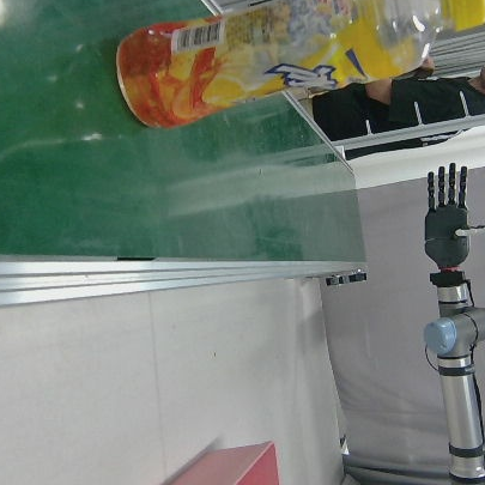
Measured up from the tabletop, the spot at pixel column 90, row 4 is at 0 millimetres.
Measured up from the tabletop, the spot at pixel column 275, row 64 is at 99 millimetres.
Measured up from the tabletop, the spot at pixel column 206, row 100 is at 49 millimetres.
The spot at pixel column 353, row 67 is 143 millimetres above the tabletop.
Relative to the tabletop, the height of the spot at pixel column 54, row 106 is 0 millimetres.
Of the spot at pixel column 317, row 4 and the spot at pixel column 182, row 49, the spot at pixel column 182, row 49 is lower.
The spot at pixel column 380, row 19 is 162 millimetres above the tabletop.
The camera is 167 millimetres above the tabletop.
